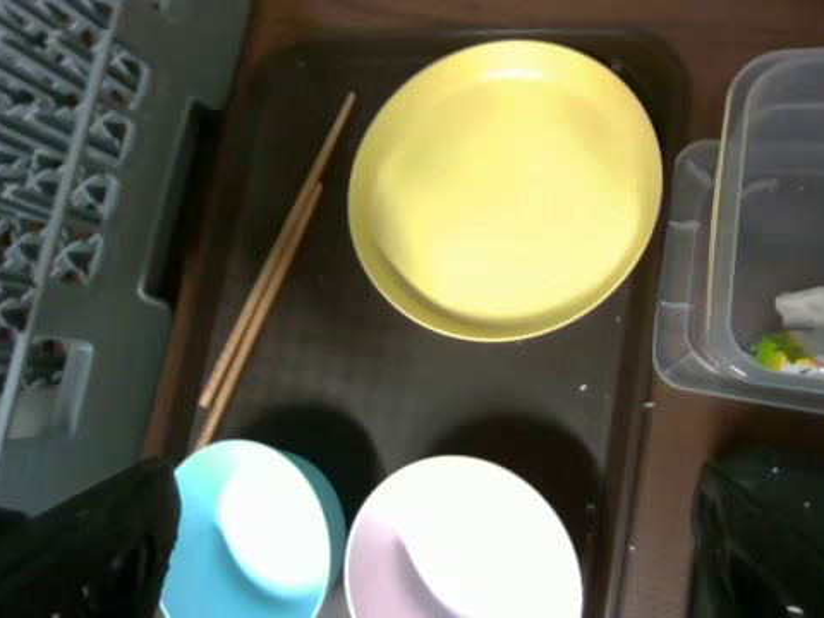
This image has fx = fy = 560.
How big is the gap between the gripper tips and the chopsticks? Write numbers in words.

thirty-one centimetres

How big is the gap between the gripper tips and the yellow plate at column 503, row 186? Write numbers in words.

twenty-eight centimetres

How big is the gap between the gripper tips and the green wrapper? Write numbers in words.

twenty-two centimetres

